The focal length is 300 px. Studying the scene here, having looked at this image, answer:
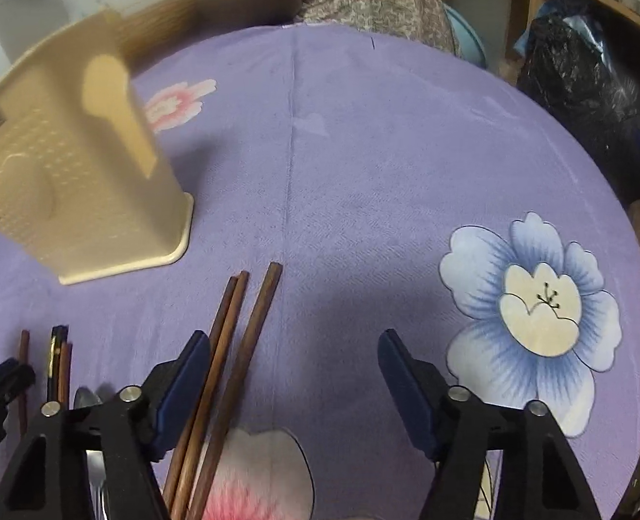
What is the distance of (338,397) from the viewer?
12.9 cm

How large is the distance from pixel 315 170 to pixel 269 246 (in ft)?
0.23

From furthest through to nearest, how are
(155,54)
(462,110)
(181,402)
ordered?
(155,54) > (462,110) > (181,402)

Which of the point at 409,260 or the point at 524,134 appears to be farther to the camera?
the point at 524,134

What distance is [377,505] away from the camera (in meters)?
0.10

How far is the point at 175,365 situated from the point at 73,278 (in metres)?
0.17

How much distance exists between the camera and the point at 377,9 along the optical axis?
479 millimetres

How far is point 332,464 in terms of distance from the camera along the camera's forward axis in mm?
112

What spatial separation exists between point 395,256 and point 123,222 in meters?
0.15

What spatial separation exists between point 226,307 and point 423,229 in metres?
0.12

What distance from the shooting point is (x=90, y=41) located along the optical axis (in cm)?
7.6

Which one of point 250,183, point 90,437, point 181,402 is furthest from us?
point 250,183

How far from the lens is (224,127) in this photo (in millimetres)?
253

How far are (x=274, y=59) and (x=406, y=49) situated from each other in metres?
0.18

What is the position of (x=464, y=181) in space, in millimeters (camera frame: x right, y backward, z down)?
(102, -188, -54)

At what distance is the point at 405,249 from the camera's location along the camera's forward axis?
6.53 inches

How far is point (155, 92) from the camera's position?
341 millimetres

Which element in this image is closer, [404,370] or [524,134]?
[404,370]

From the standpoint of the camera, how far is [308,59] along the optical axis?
0.31 metres

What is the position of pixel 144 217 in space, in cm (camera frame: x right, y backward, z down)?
(-9.8, -14.5, -2.4)

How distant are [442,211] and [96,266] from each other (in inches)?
9.44

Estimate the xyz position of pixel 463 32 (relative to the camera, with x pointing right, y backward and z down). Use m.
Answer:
(0.451, -0.623, -0.674)

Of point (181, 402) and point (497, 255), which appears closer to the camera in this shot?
point (181, 402)
